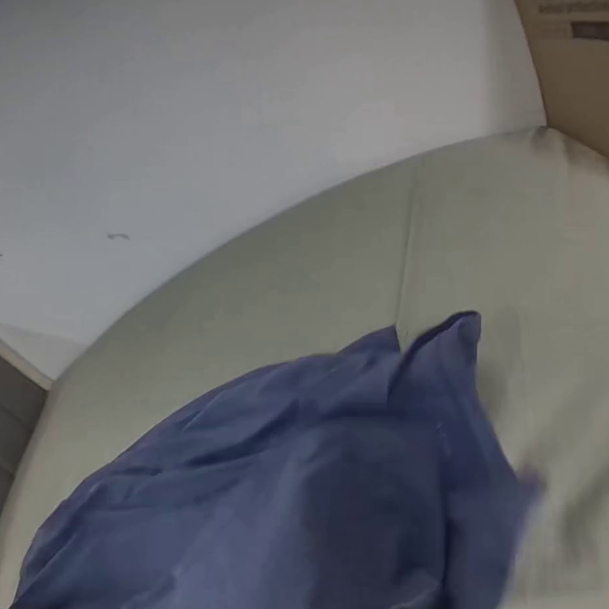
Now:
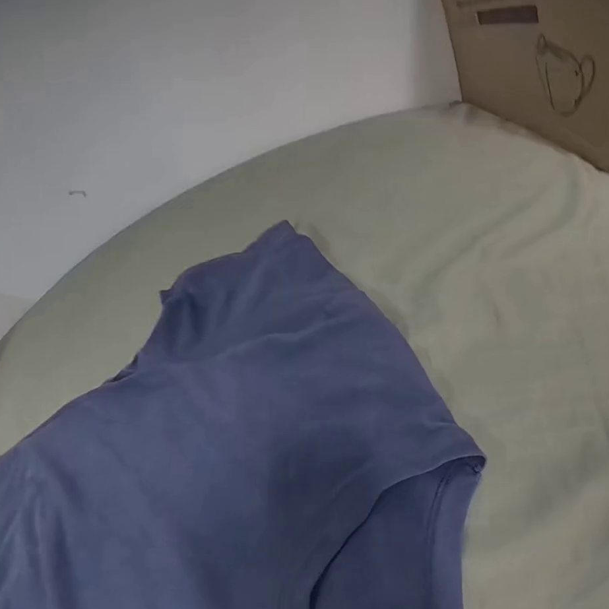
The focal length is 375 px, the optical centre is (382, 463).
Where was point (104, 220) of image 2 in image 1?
[154, 266]
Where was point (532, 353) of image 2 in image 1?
out of view
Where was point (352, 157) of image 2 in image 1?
[440, 220]
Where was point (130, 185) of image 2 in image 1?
[180, 229]
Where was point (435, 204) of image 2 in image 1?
[569, 337]
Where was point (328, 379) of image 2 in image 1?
out of view
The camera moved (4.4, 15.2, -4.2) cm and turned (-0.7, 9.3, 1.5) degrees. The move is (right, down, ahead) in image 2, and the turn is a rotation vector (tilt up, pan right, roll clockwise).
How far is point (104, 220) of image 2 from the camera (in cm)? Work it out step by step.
Match in image 1: (154, 266)
Lens distortion: too large to triangulate
Depth by eye ≈ 62.8 cm
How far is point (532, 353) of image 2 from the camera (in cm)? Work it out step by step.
Match in image 1: out of view, so can't triangulate
Depth by eye ≈ 20.2 cm
